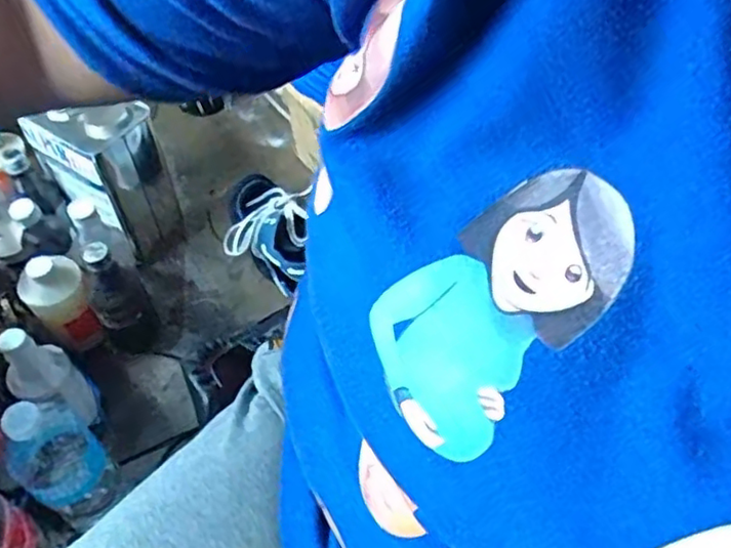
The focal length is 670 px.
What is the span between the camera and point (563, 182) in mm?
183

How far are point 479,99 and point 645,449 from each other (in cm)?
10.2

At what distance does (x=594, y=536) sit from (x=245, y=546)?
0.747ft

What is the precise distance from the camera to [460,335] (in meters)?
0.187

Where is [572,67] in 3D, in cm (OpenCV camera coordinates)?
(5.3, -5.3, 17.1)

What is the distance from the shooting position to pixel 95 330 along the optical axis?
871 millimetres

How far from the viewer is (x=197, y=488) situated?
37.0 cm

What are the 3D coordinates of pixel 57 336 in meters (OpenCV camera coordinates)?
(-0.391, 0.079, 0.848)

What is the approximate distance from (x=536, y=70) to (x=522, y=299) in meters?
0.061

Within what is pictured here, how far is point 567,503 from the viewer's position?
0.180 meters

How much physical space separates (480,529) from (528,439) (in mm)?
40

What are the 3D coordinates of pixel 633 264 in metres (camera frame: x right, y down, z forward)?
(0.070, -0.002, 0.175)

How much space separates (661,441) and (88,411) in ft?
2.514

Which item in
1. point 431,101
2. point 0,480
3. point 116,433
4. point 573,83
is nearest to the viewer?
point 573,83

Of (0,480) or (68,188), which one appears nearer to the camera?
(0,480)

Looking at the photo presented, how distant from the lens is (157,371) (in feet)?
2.905

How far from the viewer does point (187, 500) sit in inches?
14.42

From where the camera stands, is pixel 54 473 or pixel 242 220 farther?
pixel 242 220

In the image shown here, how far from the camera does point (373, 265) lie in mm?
201

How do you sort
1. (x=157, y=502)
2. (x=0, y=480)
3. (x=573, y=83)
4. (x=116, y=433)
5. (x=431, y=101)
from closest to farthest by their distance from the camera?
(x=573, y=83) < (x=431, y=101) < (x=157, y=502) < (x=0, y=480) < (x=116, y=433)

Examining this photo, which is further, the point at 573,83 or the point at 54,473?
the point at 54,473

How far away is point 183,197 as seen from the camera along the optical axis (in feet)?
3.496

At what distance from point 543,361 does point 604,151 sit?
5.8 centimetres
